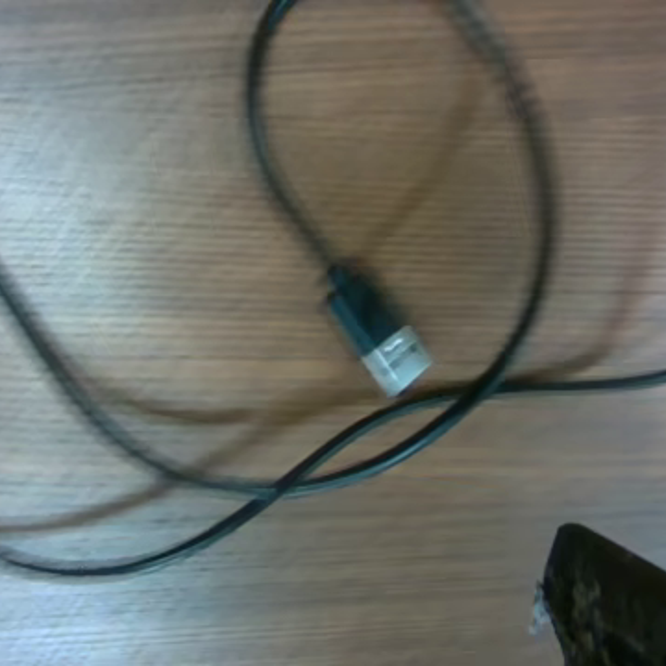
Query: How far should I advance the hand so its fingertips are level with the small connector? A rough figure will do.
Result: 6 centimeters
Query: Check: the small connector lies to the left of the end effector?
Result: no
